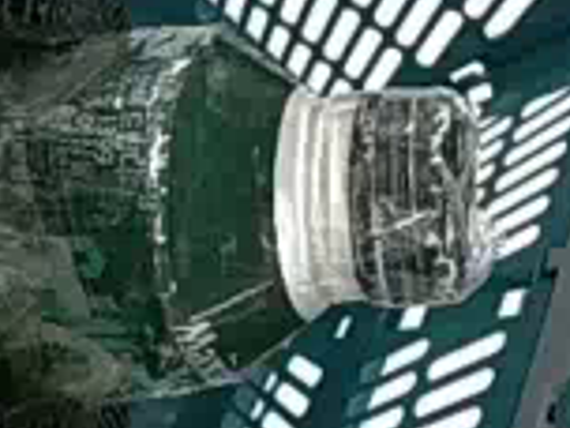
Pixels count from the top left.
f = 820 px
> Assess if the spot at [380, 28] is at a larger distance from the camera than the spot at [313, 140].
yes
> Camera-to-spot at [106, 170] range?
about 14.7 centimeters
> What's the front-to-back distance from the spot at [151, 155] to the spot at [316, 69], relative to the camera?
about 27.5 centimeters
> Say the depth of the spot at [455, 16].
about 34.3 centimeters
